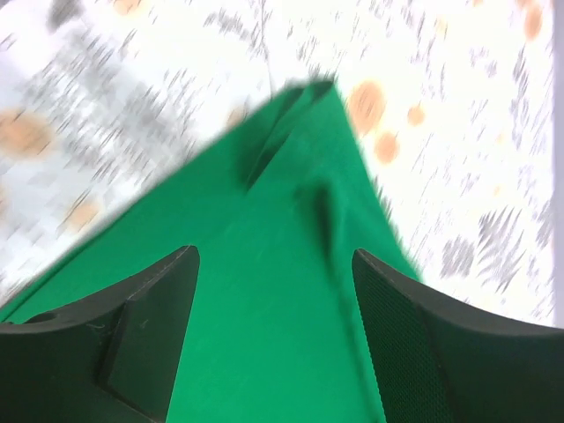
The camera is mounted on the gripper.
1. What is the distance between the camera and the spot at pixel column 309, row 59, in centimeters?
It's 21.7 centimeters away.
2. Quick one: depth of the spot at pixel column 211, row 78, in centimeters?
19.1 centimeters.
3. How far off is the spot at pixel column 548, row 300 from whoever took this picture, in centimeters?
54.6 centimeters.
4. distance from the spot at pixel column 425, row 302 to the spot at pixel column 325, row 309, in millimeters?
I get 209 millimeters.
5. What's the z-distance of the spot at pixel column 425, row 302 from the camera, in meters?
Looks like 0.087 meters.
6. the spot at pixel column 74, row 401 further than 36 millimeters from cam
Yes
